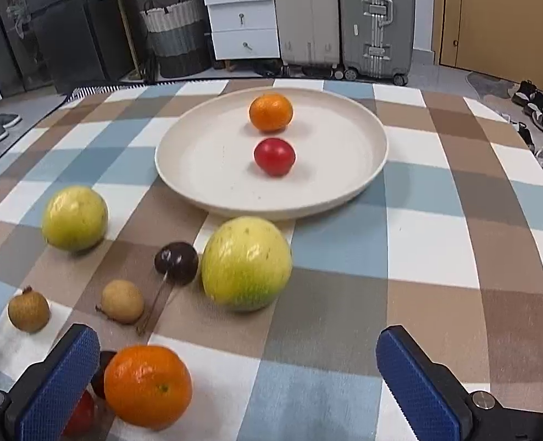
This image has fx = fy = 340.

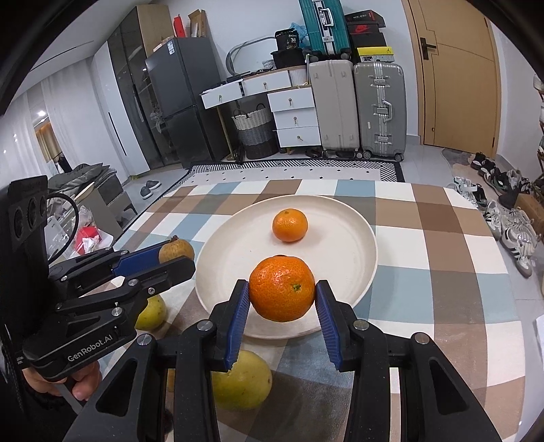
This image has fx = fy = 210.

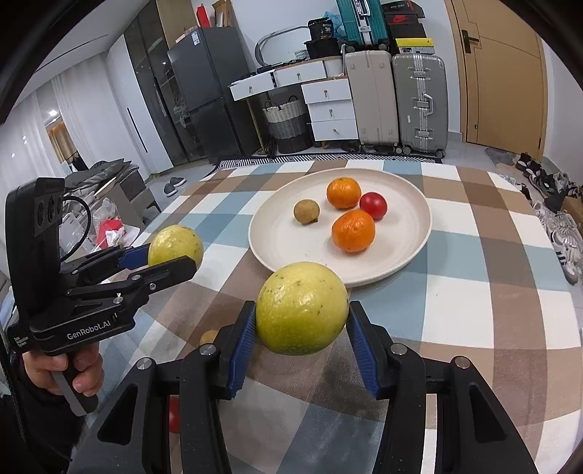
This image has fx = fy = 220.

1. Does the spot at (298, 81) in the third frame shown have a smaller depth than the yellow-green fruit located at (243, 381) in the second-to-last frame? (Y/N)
N
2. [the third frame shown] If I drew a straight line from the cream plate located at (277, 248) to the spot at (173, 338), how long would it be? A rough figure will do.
6 inches
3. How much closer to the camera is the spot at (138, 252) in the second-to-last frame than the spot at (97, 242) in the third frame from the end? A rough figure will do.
3 inches
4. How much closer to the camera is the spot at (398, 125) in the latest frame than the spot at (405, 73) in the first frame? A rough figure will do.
8 inches
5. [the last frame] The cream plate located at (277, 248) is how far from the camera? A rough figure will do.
10 inches
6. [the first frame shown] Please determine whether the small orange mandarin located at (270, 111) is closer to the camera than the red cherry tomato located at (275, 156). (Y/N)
N
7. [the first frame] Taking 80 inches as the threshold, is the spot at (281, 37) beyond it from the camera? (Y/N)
N
